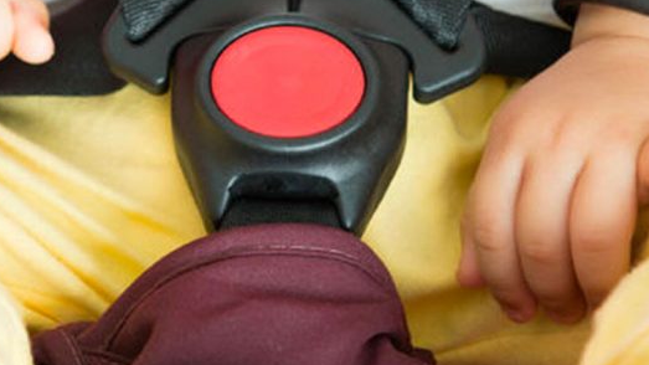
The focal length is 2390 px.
Q1. What's the depth to the plastic buckle housing in meters? Just the number.
A1. 0.539

